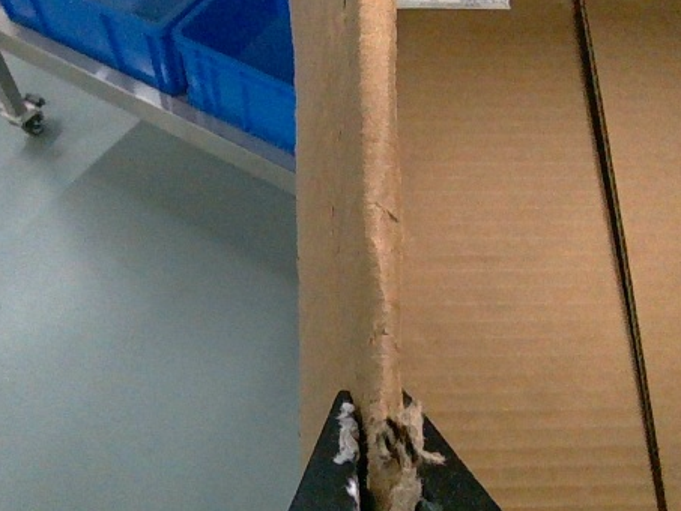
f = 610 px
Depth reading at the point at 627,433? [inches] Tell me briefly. It's 10 in away.
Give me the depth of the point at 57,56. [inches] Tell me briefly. Around 45 in.
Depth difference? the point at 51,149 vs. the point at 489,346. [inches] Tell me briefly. Looks like 51 in.
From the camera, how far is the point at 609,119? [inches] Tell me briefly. Depth: 12 in.
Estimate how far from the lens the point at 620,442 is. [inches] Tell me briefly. 10 in.
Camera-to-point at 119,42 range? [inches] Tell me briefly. Maybe 42 in.
